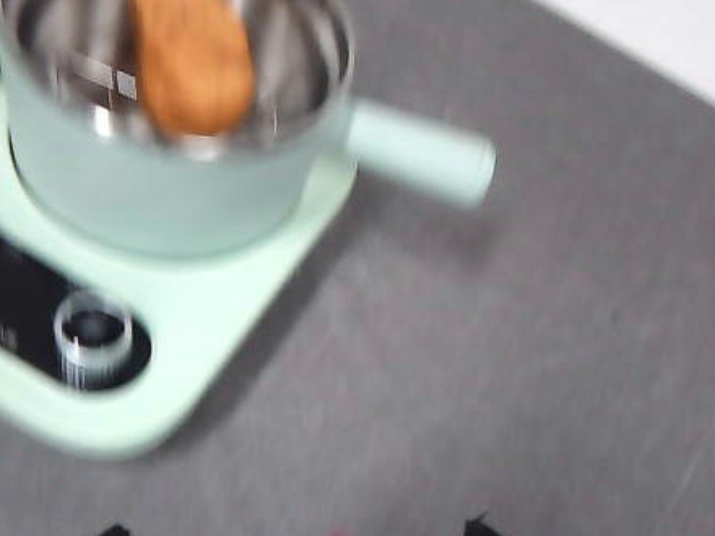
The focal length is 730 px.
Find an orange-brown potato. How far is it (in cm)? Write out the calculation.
Position in the image: (194, 46)
Edges: (138, 63), (249, 53)
Span in the image = sqrt((249 - 138)**2 + (63 - 53)**2) = 111 px
Real span ~ 5.0 cm
Depth = focal length * real span / span in the image = 730 * 5.0 / 111 = 32.9 cm
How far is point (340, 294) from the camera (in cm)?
45.2
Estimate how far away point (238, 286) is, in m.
0.369
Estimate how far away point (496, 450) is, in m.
0.429
